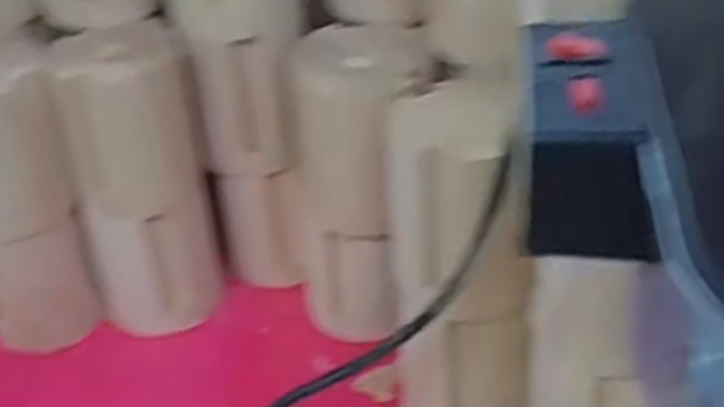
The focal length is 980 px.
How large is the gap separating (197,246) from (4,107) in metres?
0.164

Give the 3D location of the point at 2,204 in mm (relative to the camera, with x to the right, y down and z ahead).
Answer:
(-225, 1, 600)

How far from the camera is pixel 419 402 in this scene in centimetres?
57.1

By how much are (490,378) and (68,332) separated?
0.292 meters

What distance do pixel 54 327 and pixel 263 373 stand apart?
0.149 m

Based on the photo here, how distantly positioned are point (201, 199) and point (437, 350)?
0.667 ft

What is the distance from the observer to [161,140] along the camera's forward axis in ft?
1.954

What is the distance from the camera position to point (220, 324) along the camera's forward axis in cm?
65.6

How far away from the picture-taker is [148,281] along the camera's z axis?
24.70 inches

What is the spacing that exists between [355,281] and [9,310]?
0.235 metres

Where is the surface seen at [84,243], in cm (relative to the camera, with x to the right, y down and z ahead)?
(-18.2, 2.6, 63.1)

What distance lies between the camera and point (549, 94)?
0.297m

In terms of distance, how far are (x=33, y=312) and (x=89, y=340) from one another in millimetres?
42

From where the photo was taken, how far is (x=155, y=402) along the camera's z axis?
61.0 centimetres

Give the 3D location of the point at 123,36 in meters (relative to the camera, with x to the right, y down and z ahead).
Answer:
(-0.146, -0.102, 0.590)

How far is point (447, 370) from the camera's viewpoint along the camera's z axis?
533mm

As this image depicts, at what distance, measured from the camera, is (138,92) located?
56.4 centimetres

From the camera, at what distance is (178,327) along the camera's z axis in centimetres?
65.1
